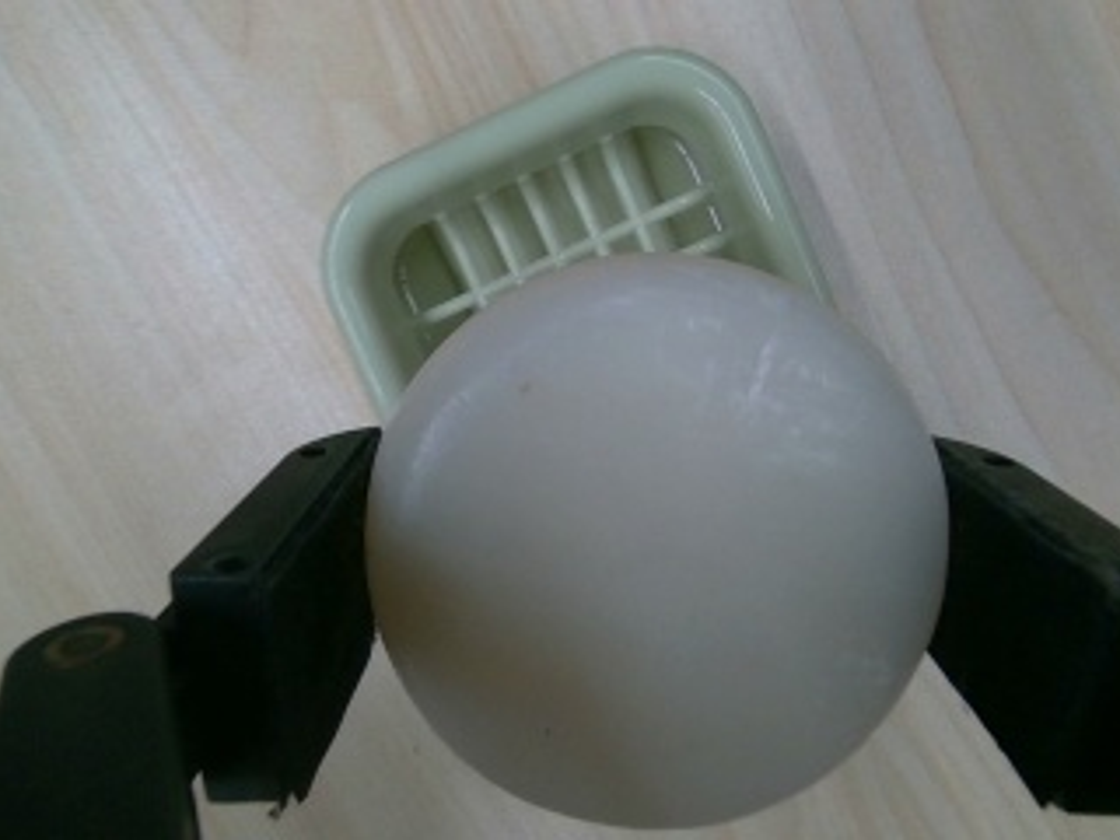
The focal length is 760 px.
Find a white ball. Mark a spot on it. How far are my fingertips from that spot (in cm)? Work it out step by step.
Where the fingertips would meet: at (625, 478), depth ≈ 11.2 cm
White ball: at (656, 530), depth ≈ 7.7 cm
Ahead = object depth - fingertip depth = 7.7 - 11.2 = -3.5 cm
Right of the fingertips ≈ 0.0 cm
Down from the fingertips ≈ 0.3 cm
Total distance = √(ahead² + right² + down²) = √((-3.5)² + 0.0² + 0.3²) = 3.5 cm
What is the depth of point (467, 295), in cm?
15.7
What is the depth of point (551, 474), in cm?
7.6
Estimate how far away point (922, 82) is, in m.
0.16
